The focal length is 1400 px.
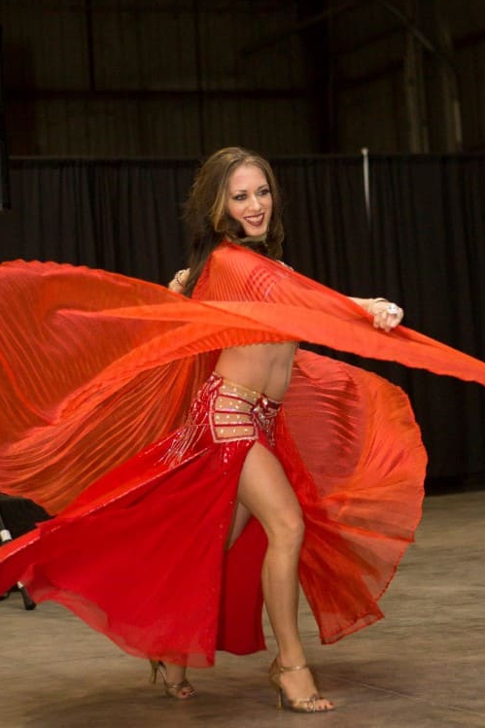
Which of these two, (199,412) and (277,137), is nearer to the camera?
(199,412)

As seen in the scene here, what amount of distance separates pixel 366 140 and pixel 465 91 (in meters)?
1.66

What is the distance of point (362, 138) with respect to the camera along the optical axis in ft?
43.3

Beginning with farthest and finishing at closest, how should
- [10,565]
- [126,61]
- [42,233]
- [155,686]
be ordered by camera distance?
[126,61] → [42,233] → [155,686] → [10,565]

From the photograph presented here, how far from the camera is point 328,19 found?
13.7m

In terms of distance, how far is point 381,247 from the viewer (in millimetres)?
8076

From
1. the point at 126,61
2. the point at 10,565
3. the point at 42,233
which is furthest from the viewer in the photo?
the point at 126,61

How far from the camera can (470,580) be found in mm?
5085

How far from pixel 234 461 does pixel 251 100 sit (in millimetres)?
11254

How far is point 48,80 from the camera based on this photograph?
1354 cm

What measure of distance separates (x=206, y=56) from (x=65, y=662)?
35.0 ft

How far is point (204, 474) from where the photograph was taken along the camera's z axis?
123 inches

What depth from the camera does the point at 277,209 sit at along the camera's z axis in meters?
3.24

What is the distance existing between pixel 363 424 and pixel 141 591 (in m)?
0.79

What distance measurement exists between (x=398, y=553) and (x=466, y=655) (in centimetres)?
57

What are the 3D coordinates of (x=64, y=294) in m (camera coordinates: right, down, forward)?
(-0.43, -0.17, 3.39)

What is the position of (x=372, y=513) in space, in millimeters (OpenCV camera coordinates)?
(311, 357, 3347)

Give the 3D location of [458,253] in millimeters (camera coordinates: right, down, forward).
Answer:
(1271, -652, 8214)

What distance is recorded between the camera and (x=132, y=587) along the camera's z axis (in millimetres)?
3066

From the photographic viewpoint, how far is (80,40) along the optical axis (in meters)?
13.6

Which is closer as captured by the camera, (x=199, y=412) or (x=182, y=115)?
(x=199, y=412)

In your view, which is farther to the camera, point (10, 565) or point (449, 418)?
point (449, 418)

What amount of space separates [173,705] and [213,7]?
11.4 m
